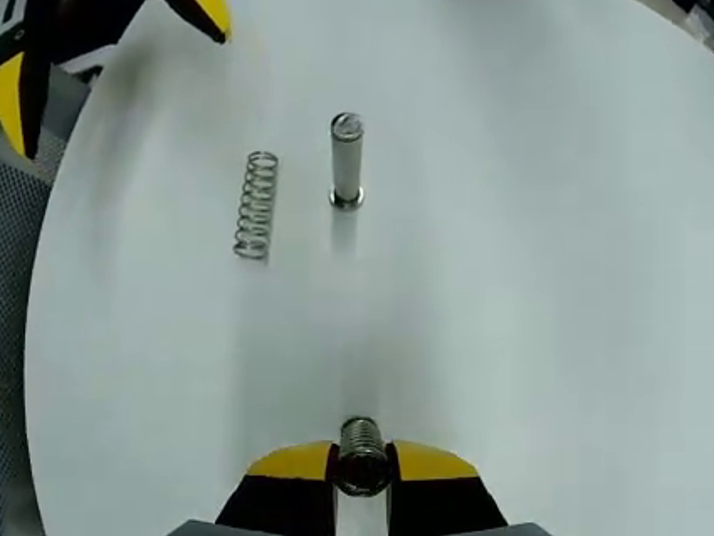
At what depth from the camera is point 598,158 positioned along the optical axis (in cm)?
18.9

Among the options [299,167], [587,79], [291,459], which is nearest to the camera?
[291,459]

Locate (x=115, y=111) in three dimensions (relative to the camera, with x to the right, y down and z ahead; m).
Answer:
(-0.167, -0.113, 0.189)

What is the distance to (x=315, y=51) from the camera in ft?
0.662

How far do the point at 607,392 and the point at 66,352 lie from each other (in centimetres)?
29.5

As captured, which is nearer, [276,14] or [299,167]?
[299,167]

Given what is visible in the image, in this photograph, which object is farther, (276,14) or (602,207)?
(276,14)

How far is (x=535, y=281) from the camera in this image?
0.533 feet

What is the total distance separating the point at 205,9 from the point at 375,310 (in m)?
0.152

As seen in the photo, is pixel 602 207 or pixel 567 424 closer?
pixel 567 424

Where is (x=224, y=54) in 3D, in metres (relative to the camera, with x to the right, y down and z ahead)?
(-0.090, -0.149, 0.202)

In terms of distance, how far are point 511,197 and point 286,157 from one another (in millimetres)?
120

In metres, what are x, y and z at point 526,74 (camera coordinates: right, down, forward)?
(0.121, -0.140, 0.206)

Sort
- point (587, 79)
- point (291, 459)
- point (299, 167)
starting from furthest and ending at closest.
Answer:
point (587, 79)
point (299, 167)
point (291, 459)

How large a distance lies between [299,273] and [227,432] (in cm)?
8.0

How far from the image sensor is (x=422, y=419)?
142 millimetres

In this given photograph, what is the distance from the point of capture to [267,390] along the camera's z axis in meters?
0.144

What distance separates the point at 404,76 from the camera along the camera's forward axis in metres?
0.197

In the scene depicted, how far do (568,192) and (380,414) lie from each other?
161 mm

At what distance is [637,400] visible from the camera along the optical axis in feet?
0.478

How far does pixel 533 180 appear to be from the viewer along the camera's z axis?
0.179m

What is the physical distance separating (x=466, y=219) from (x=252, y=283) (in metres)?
0.107

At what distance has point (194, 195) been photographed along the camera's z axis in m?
0.169
